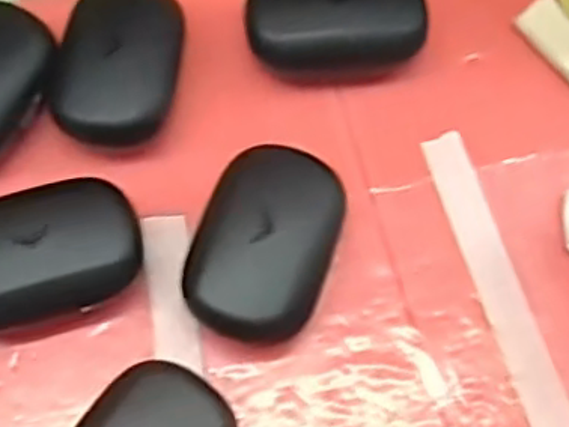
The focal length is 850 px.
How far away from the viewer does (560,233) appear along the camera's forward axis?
393mm

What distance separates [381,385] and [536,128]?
0.14 meters

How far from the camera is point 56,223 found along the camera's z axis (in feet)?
1.16

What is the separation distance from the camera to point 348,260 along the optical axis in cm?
38.8

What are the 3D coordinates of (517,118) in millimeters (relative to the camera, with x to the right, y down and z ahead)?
(111, -46, 415)

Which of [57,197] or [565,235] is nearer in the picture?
[57,197]

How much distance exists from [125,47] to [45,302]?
122 mm

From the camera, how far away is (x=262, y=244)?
35.1 centimetres

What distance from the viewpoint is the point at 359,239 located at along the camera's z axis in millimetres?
392

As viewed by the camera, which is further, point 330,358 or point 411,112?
point 411,112

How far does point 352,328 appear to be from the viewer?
0.38m

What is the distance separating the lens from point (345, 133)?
41.1 centimetres

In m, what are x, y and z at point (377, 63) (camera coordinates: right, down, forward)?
(0.044, -0.072, 0.407)

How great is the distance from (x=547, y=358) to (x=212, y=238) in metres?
0.15

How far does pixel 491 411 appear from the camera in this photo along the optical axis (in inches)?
14.38

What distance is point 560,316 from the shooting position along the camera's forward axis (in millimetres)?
380

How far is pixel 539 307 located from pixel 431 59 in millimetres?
132

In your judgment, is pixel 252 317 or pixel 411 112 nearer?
pixel 252 317

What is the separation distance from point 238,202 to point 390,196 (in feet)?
0.26

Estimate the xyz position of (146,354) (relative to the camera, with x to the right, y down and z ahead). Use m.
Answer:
(-0.060, 0.060, 0.368)

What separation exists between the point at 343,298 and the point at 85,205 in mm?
120
